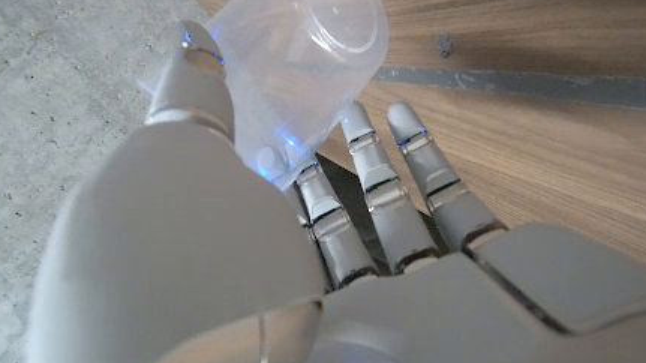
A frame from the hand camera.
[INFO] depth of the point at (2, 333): 71.0 centimeters
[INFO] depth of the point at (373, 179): 14.0 centimeters
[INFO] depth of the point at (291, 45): 13.4 centimeters
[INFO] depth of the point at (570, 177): 26.0 centimeters
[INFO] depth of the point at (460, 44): 25.2 centimeters
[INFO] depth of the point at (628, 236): 25.4 centimeters
